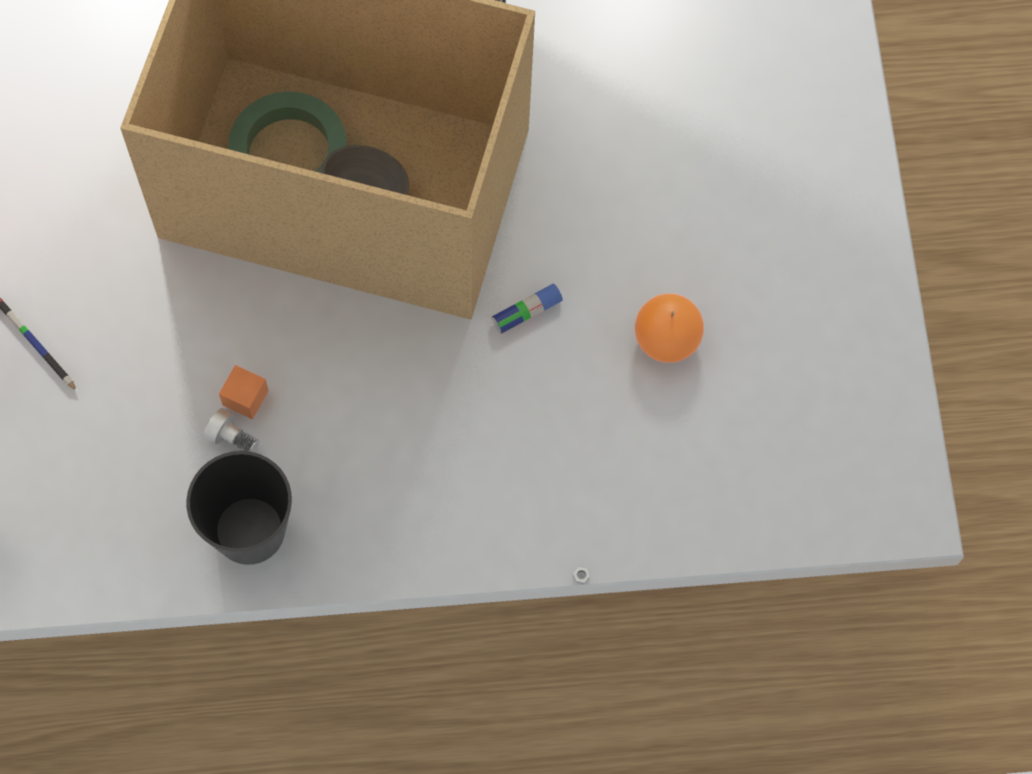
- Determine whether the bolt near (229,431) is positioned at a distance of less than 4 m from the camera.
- Yes
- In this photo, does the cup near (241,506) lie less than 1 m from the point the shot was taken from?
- No
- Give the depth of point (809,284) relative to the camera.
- 1.92 m
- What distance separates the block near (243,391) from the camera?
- 1.84 m
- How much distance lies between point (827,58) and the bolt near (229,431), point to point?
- 0.68 m
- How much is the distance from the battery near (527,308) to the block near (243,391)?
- 0.27 m
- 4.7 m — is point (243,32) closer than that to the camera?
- Yes
